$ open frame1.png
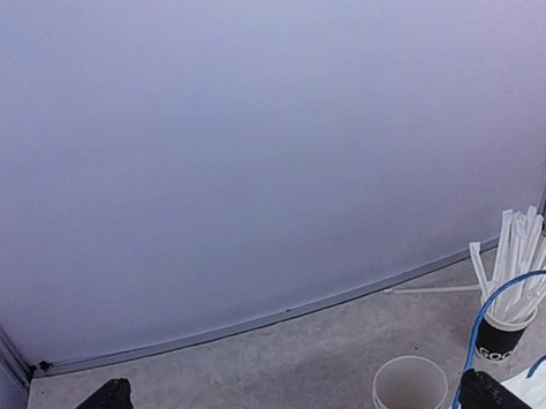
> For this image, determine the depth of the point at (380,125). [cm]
61.8
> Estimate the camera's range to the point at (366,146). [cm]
62.9
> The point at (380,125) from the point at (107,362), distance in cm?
61.9
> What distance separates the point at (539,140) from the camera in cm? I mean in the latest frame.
73.4
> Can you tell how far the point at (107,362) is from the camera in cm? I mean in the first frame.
65.3
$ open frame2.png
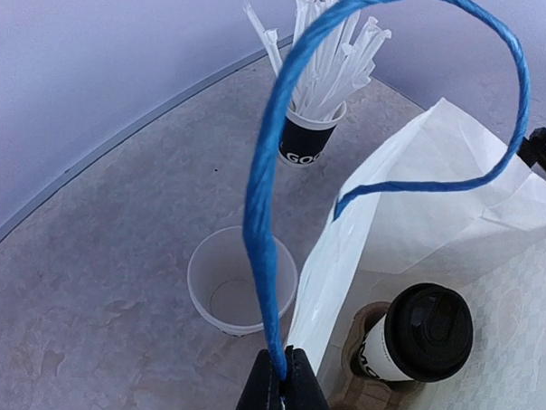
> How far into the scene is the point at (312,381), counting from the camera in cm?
7.2
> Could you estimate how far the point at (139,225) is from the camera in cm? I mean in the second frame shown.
39.4
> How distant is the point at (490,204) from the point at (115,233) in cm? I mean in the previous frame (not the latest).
72.0
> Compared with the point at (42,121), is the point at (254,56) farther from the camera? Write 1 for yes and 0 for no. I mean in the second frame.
1
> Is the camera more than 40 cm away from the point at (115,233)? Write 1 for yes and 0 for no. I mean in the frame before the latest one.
1
